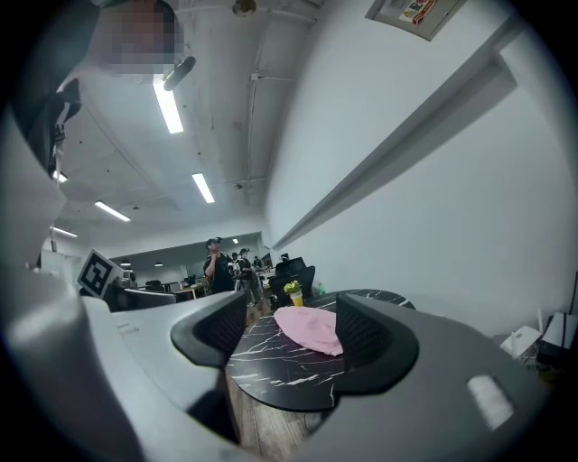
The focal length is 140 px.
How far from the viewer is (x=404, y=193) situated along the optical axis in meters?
0.669

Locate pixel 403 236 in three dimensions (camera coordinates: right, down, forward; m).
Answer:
(0.692, 0.059, 0.716)

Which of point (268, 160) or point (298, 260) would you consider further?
point (268, 160)

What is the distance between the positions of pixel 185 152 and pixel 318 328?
3.321 m

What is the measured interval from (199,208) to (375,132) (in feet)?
15.804

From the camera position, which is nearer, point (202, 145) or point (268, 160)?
point (202, 145)

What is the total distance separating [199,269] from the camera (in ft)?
13.745

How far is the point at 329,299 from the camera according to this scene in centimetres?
78.5

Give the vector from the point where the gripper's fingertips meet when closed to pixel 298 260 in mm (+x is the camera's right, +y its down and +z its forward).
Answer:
(71, 297, 1316)

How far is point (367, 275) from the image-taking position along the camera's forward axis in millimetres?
1047

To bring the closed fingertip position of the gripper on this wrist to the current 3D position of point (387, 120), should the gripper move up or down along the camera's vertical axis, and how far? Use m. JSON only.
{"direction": "up", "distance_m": 0.611}

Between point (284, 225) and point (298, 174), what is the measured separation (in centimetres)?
112.1

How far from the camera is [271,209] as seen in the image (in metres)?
3.294

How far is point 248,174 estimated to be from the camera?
2.969 metres

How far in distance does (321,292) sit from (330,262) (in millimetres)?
469

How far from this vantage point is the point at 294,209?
6.283 feet

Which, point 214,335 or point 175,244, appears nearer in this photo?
point 214,335

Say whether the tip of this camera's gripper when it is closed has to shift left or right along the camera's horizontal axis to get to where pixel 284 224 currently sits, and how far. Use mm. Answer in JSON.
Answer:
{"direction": "left", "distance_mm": 132}

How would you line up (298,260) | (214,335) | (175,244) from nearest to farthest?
(214,335) < (298,260) < (175,244)

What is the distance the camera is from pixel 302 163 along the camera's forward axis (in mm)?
1485

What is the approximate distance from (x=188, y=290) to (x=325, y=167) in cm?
495.4

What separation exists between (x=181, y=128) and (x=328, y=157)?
1867mm

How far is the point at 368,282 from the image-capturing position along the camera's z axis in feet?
3.434

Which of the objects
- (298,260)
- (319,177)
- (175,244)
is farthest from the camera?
(175,244)

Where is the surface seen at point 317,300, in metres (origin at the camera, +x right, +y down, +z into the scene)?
(0.162, 0.479, 0.817)

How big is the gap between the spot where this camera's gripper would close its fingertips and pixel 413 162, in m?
0.921

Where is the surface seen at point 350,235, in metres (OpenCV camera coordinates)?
(0.529, 0.069, 1.180)
